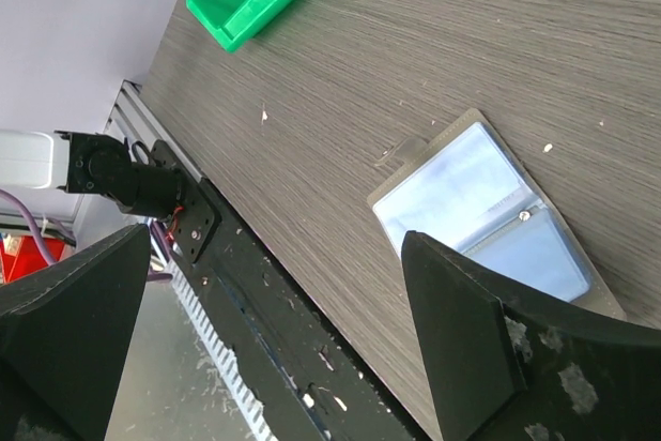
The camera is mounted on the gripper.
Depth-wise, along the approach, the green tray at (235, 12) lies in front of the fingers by 13.9 inches.
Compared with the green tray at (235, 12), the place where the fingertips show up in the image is lower.
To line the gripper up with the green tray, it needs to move 1.7 inches left.
